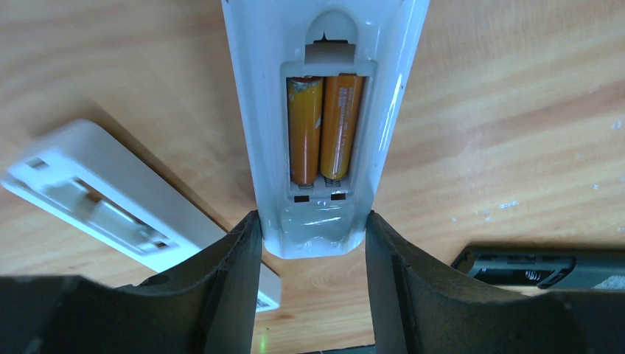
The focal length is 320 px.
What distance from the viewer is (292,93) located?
3.54 inches

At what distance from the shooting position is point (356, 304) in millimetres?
254

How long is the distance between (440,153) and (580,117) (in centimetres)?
5.1

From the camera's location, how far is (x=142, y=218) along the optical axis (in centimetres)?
12.8

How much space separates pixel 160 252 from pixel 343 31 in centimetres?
12.6

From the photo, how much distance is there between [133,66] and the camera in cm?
10.1

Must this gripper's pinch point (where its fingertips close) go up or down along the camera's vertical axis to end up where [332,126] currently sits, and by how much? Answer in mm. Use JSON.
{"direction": "up", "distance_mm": 34}

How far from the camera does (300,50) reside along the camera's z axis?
8.0 centimetres

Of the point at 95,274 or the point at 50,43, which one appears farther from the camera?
the point at 95,274

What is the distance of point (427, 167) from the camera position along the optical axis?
0.450ft

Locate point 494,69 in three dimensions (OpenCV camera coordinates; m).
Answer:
(0.058, -0.036, 0.104)

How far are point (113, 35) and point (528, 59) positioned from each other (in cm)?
12.8

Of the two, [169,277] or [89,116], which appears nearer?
[169,277]

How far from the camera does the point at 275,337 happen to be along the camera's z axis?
0.316 meters

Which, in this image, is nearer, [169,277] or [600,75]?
[169,277]

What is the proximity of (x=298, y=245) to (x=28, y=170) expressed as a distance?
0.100 meters

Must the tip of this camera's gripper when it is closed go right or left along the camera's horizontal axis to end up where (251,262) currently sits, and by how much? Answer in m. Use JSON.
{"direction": "left", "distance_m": 0.021}

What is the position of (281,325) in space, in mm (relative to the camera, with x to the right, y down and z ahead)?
(-33, 133, 291)

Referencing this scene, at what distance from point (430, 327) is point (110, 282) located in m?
0.230

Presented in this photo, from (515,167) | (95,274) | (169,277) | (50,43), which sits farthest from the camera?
(95,274)

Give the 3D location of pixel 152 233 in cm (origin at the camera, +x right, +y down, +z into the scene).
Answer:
(-7.4, 2.4, 14.1)

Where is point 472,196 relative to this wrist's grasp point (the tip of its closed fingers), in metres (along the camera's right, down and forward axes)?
(0.076, -0.009, 0.004)

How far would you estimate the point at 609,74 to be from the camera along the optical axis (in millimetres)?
105

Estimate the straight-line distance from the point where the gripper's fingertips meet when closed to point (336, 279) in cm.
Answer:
8.7

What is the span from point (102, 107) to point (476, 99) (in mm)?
133

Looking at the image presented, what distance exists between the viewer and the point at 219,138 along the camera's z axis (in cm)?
12.3

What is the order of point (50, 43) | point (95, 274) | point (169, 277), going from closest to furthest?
point (169, 277) → point (50, 43) → point (95, 274)
